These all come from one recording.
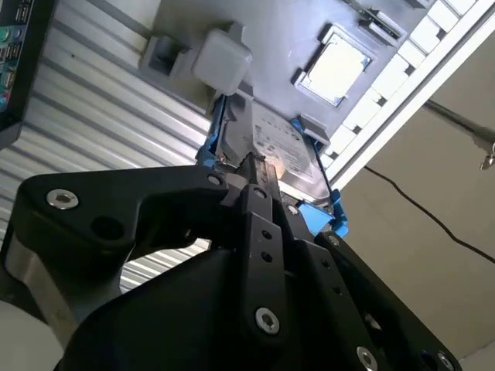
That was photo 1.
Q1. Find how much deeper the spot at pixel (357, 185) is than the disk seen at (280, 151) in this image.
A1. 1.093 meters

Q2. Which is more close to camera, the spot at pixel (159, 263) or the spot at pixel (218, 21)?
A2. The spot at pixel (218, 21)

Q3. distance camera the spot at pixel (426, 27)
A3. 0.289 meters

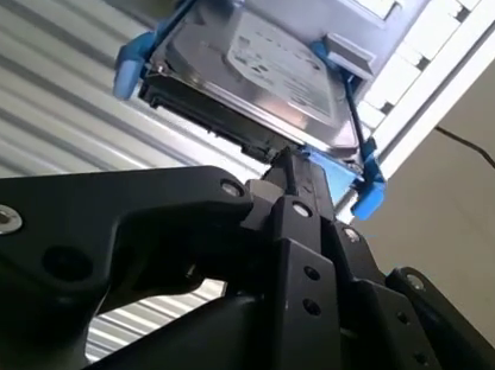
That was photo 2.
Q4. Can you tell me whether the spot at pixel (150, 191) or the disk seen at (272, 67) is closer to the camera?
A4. The spot at pixel (150, 191)

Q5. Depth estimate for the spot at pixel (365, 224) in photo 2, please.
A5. 1.347 meters

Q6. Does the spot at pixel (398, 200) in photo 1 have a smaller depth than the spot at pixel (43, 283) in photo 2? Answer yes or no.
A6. No

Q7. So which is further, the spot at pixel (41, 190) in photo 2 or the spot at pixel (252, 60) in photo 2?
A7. The spot at pixel (252, 60) in photo 2

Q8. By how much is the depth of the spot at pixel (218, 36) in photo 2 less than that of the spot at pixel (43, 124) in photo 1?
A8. 0.113 meters

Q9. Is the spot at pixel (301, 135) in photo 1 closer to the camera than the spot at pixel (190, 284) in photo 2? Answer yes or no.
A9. No

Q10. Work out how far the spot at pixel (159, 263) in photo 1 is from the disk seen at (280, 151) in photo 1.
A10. 0.304 meters

